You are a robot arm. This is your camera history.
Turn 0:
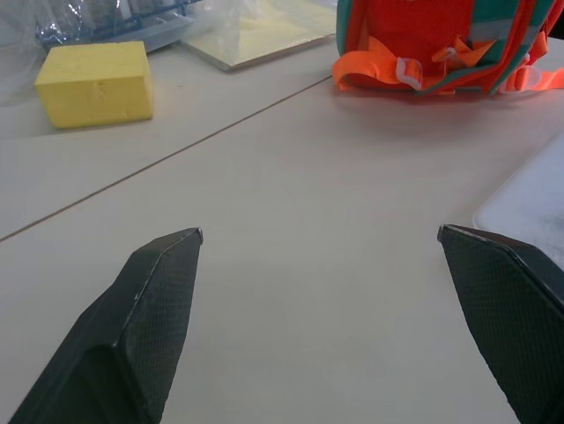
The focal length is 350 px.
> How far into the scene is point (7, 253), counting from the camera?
191 mm.
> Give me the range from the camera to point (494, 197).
231 mm.
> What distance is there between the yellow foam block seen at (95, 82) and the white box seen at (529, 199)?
322 mm.
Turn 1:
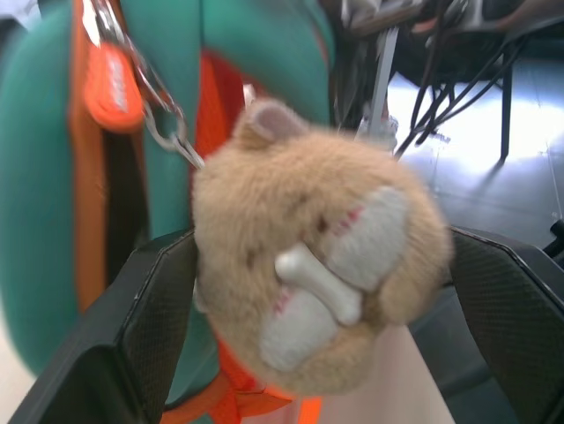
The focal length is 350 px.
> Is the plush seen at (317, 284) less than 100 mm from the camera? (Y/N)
Y.
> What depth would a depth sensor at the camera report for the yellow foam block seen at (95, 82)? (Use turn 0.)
262 mm.
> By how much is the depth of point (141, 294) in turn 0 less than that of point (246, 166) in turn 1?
21 mm.
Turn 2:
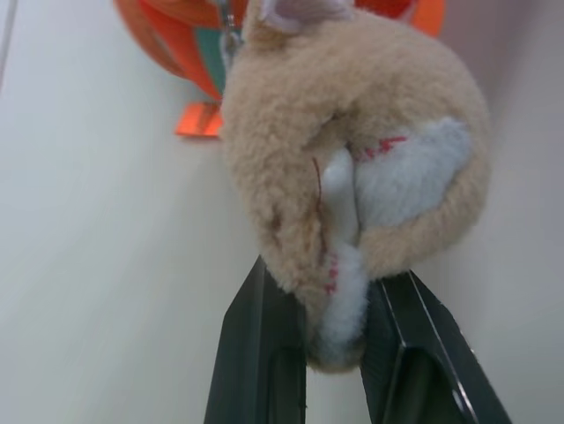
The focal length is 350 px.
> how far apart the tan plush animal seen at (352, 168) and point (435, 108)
18 mm.
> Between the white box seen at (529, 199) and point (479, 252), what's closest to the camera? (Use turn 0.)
Point (479, 252).
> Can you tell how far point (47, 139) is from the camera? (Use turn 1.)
82 mm.
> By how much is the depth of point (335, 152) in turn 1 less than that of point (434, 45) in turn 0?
226 mm.
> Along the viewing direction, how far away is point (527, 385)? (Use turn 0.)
66 mm.
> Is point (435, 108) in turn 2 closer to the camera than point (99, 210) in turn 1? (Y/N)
Y.
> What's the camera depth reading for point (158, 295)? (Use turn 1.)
71 mm.
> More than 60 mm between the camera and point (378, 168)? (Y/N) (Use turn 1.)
Y.
